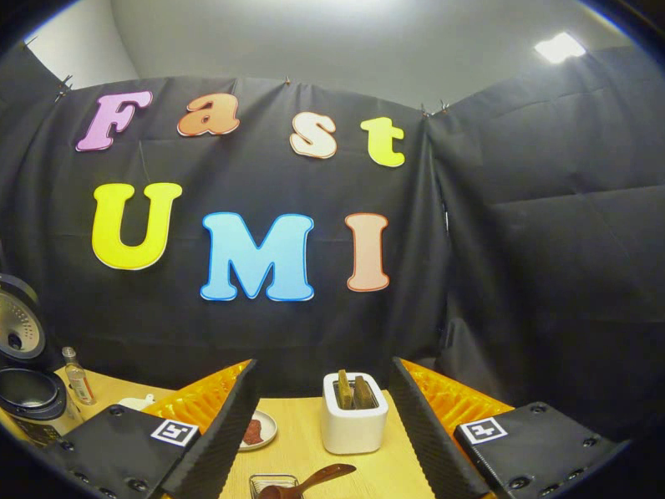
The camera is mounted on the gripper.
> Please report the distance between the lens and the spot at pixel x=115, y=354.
62.2 centimeters
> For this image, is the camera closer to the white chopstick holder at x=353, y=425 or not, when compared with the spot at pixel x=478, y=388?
yes
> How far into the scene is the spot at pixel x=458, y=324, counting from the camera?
88.5 centimeters
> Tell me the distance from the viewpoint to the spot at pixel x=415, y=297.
93.7 centimeters
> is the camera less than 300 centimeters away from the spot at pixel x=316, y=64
yes
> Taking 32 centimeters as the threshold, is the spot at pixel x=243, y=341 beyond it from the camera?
yes
